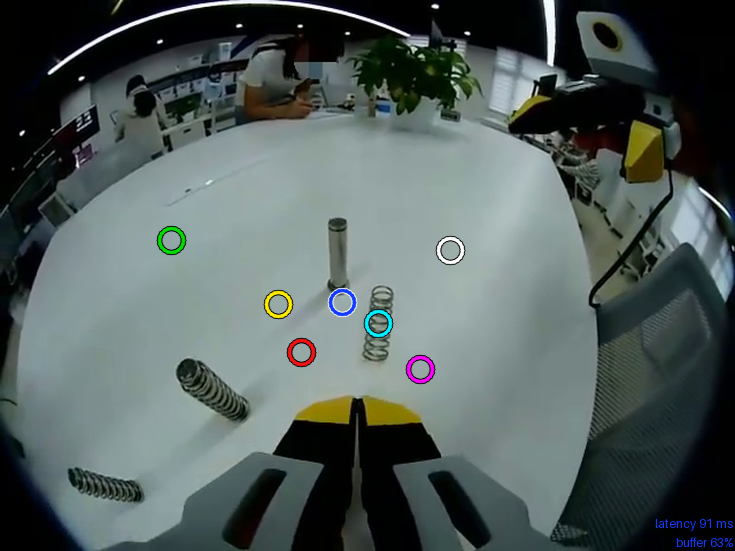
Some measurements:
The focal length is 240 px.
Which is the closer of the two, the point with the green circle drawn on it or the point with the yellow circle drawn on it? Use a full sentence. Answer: For the point with the green circle drawn on it versus the point with the yellow circle drawn on it, closer to the camera is the point with the yellow circle drawn on it.
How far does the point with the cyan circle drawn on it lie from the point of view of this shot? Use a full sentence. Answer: Along the camera's viewing axis, the point with the cyan circle drawn on it is 16.3 cm out.
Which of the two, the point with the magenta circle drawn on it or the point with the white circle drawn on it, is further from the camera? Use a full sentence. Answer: Comparing how far the point with the magenta circle drawn on it and the point with the white circle drawn on it are from the camera, the farther is the point with the white circle drawn on it.
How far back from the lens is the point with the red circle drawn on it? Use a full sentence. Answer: The point with the red circle drawn on it sits 14.5 cm from the camera.
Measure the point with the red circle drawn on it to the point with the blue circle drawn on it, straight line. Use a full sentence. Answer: The Euclidean distance from the point with the red circle drawn on it to the point with the blue circle drawn on it measures 4.9 cm.
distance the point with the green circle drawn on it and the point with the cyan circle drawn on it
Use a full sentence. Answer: The point with the green circle drawn on it and the point with the cyan circle drawn on it are 25.6 cm apart.
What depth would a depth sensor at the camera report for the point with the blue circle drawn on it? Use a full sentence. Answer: The point with the blue circle drawn on it is at a depth of 17.5 cm.
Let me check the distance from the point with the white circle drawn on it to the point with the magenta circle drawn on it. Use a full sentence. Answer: Measured point to point, the point with the white circle drawn on it and the point with the magenta circle drawn on it are 12.9 cm apart.
